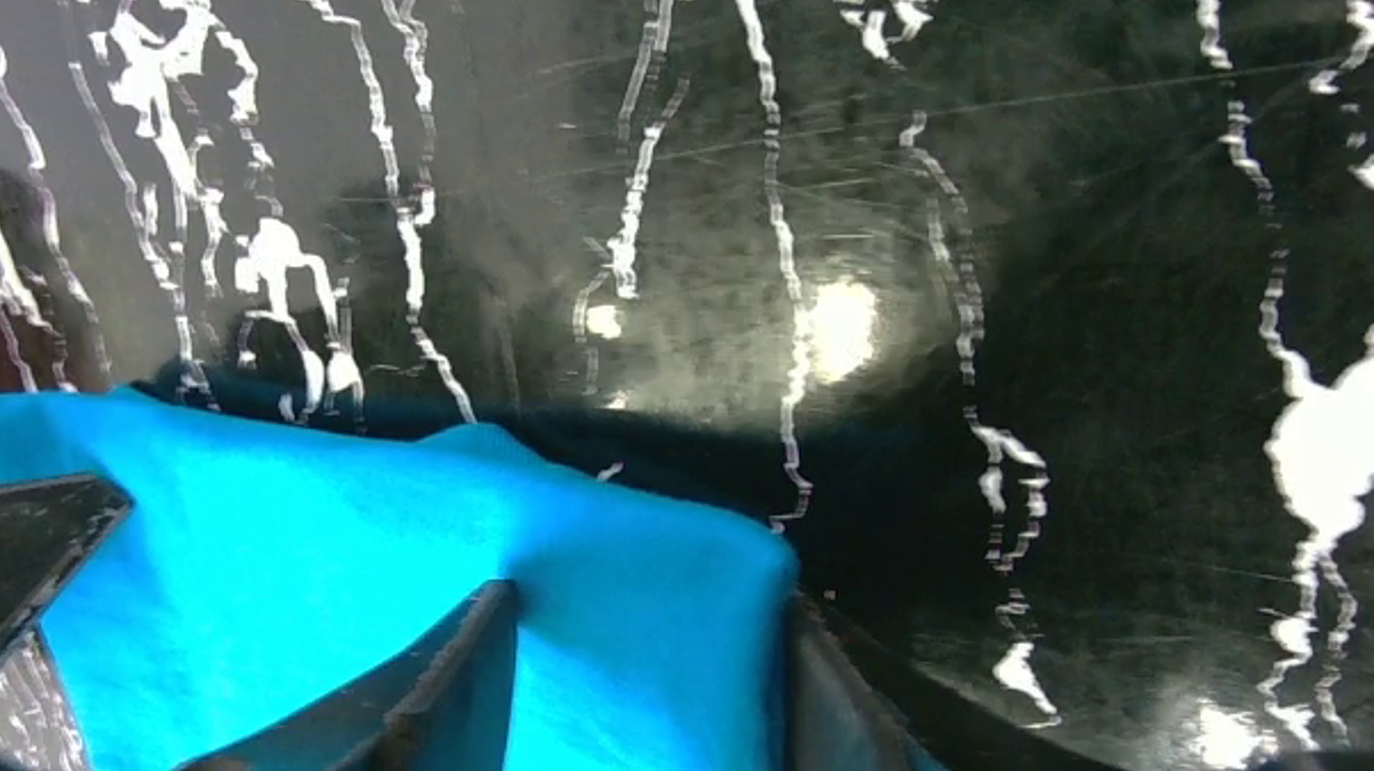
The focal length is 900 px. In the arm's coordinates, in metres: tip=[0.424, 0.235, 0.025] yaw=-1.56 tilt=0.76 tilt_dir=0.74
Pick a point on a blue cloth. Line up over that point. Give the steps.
Blue cloth: at (281, 557)
Spot straight below the gripper: (642, 605)
Gap right in the image ≈ -0.088 m
Gap up in the image ≈ -0.009 m (measured in the arm's xy plane; from this camera angle, the point appears above the landing spot)
Image right, in the arm's axes = (cos(yaw), sin(yaw)) = (cos(-1.56), sin(-1.56)) = (0.011, -1.000)
Image up, in the arm's axes = (-sin(yaw), cos(yaw)) = (1.000, 0.011)
Move = gap right × image right + gap up × image up = -0.088 × (0.011, -1.000) + (-0.009) × (1.000, 0.011) = (-0.010, 0.088) m
Goal = tip + move = (0.424, 0.235) + (-0.010, 0.088) = (0.414, 0.323) m
Length of the move = √((-0.010)² + 0.088²) = 0.089 m
Already lined up (within 0.02 m)? 0.089 ≥ 0.02, so no
